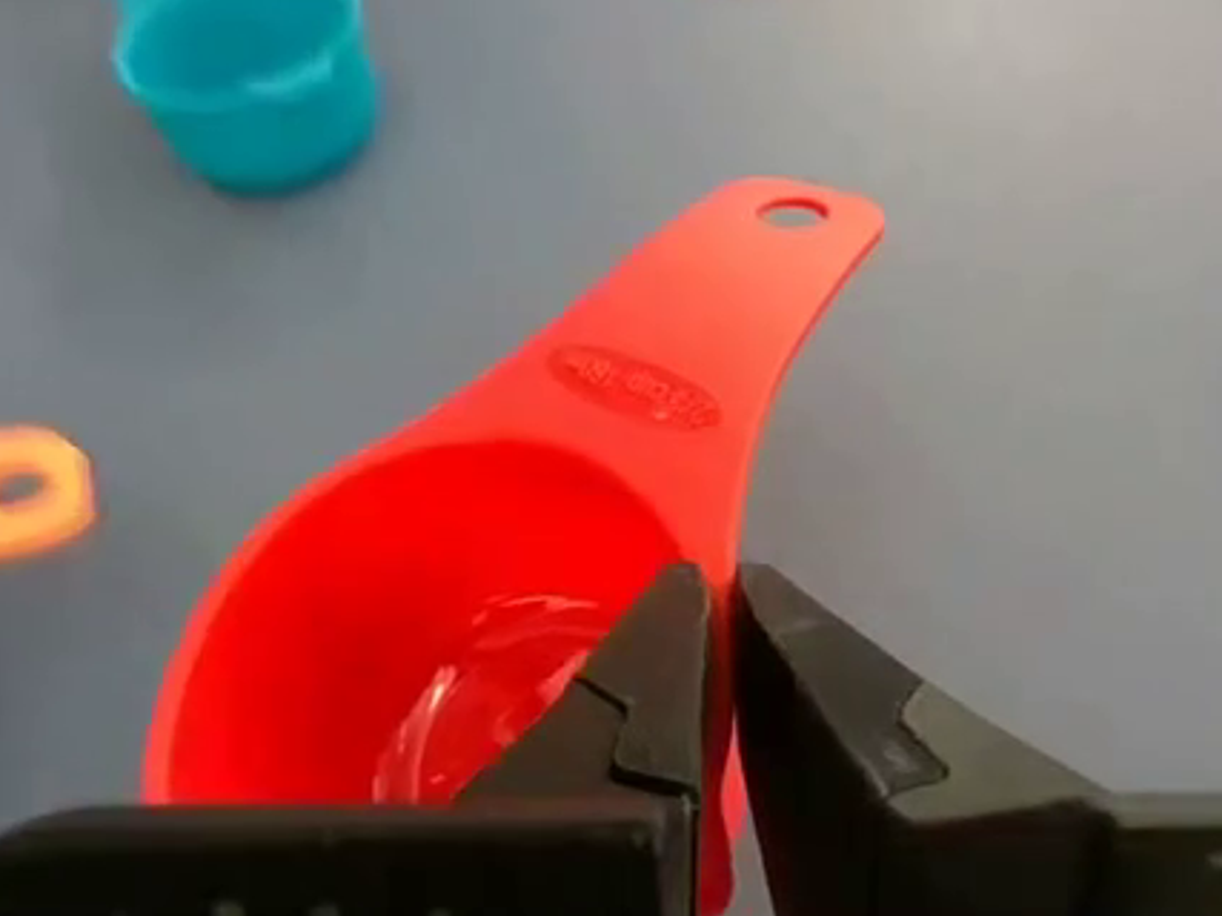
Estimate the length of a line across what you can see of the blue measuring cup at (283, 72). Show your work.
Physical size ≈ 7.2 cm
Edges: (118, 72), (373, 72)
Size in the image = 373 - 118 = 255 px
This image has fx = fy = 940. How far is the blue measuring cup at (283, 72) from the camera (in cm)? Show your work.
Depth = focal length · physical size / size in the image = 940 · 7.2 / 255 = 26.5 cm
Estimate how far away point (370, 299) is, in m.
0.26
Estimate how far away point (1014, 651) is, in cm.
19.0
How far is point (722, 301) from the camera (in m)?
0.15
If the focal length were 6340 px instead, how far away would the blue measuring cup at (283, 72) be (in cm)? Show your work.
Depth = focal length · physical size / size in the image = 6340 · 7.2 / 255 = 179.0 cm
